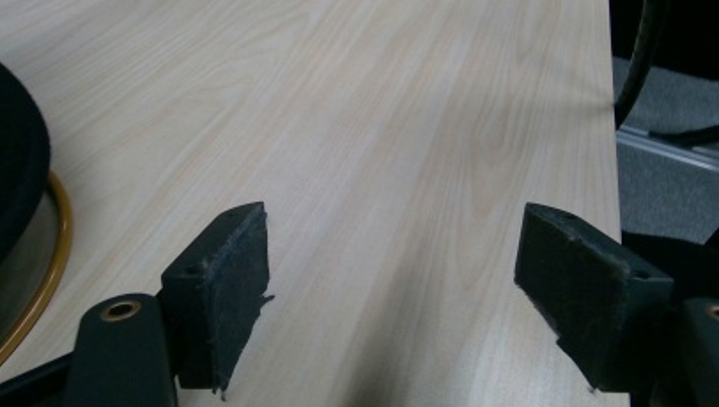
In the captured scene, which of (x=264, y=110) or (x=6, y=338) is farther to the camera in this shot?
(x=264, y=110)

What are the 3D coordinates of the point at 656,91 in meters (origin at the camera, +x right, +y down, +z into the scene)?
(1.145, -0.434, 1.470)

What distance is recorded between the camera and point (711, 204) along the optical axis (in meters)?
1.130

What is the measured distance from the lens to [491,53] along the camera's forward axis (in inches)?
11.48

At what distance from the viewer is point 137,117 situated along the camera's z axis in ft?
0.727

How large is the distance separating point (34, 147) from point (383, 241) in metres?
0.140

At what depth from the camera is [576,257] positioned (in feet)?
0.261

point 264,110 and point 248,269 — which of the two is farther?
point 264,110

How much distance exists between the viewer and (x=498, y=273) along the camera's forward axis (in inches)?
6.94

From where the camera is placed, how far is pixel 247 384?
14.0 cm

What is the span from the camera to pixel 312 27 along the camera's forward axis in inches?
11.65

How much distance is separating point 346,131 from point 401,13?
0.156 meters

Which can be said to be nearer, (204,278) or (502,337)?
(204,278)

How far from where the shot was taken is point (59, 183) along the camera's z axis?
0.186m

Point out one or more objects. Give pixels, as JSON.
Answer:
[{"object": "thin golden ring", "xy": [64, 232]}]

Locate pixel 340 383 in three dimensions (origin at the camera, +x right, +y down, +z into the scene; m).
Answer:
(-0.007, 0.067, 0.143)

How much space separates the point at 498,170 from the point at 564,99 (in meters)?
0.093

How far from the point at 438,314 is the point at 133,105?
209mm
